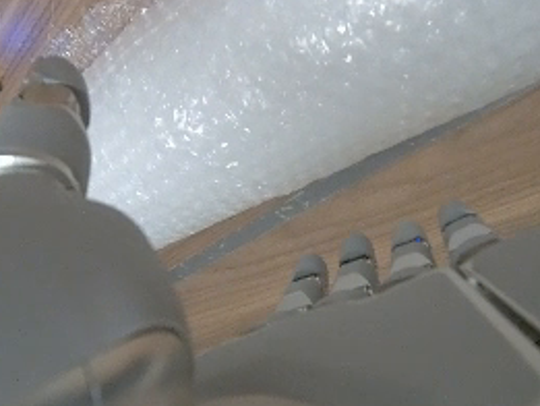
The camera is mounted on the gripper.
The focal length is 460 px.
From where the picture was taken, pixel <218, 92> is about 209 millimeters away.
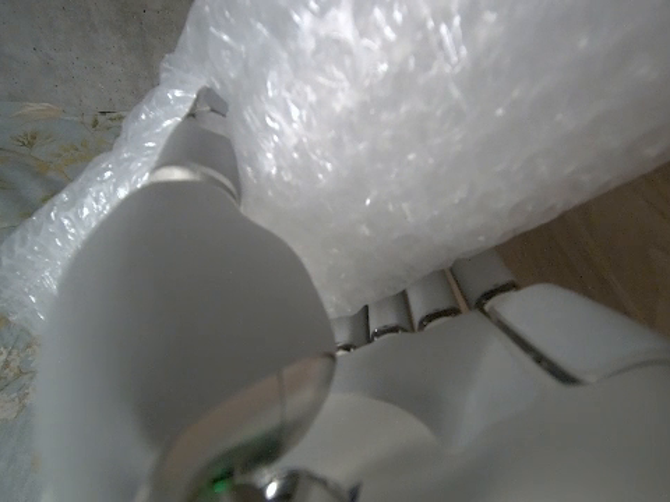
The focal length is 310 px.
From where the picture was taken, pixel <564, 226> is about 212 millimeters away.
